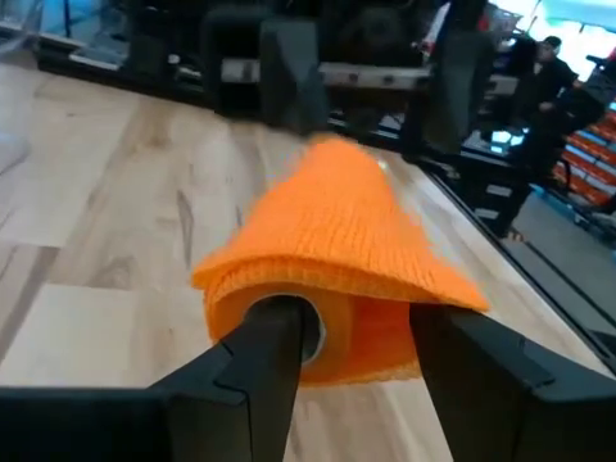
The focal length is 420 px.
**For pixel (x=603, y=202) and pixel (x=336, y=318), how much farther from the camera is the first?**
Pixel (x=603, y=202) is 327.4 centimeters farther back.

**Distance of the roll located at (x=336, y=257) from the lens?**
Its depth is about 8.6 centimeters.

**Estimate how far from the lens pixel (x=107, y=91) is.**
Maybe 48.7 centimeters.

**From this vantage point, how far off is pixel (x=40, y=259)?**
Somewhere near 23.2 centimeters.

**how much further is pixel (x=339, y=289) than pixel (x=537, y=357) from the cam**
That's about 2.3 centimeters.

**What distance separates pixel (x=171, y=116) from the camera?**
Its depth is about 47.8 centimeters.

